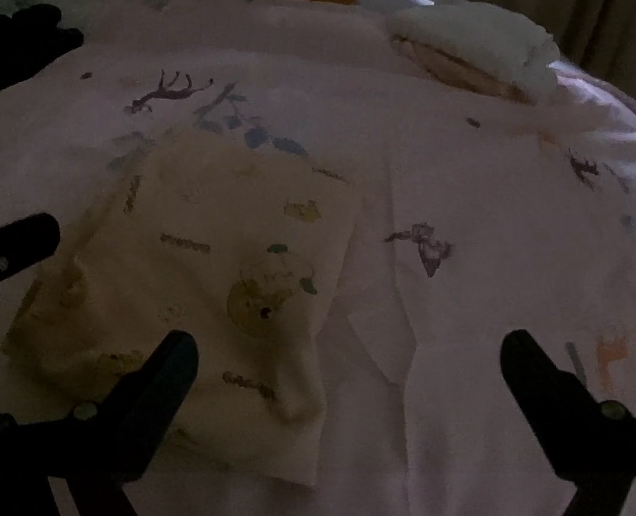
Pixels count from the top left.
Which is at less depth: the spot at pixel (250,338) or the spot at pixel (509,119)?
[A] the spot at pixel (250,338)
[B] the spot at pixel (509,119)
[A] the spot at pixel (250,338)

From where the camera stands, is the spot at pixel (603,210) or the spot at pixel (353,238) closer?
[A] the spot at pixel (603,210)
[B] the spot at pixel (353,238)
[B] the spot at pixel (353,238)

Distance of the spot at pixel (635,252) from the lens?
[A] 321mm
[B] 540mm
[A] 321mm

How far is the spot at pixel (458,134) from where the picture was taken?
[A] 794mm
[B] 231mm
[C] 428mm
[D] 124mm
[C] 428mm

Find the depth of the spot at pixel (500,490).
[A] 161mm
[B] 303mm
[A] 161mm

need distance the spot at pixel (635,252) to the spot at pixel (458,134)
[A] 279mm
[B] 163mm
[A] 279mm

